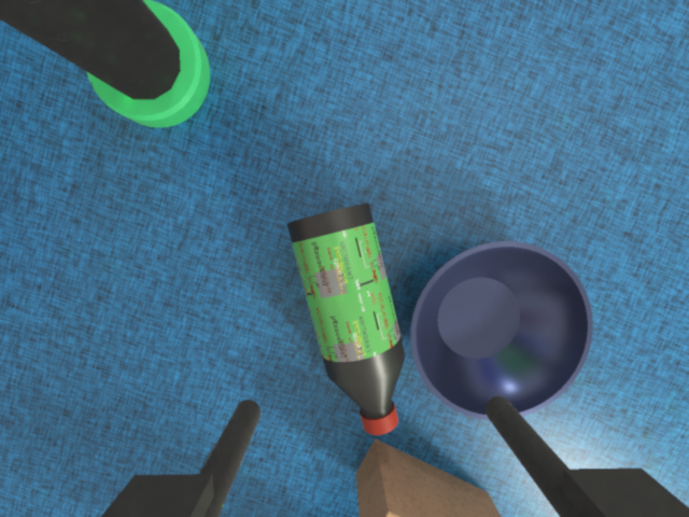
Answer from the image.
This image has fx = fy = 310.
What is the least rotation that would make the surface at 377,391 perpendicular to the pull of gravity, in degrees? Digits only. 31
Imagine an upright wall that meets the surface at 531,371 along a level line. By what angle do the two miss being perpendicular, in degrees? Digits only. 50
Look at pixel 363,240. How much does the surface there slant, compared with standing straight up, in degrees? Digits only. 52
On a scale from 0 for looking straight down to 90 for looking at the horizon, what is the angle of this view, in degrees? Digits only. 6
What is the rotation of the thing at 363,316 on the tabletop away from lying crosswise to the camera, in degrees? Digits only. 76
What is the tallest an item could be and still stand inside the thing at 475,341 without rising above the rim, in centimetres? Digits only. 3.9
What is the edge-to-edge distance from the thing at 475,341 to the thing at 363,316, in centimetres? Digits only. 0.6
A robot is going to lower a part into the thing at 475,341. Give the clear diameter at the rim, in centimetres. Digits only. 13.5
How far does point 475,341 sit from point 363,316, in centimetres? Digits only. 12.8
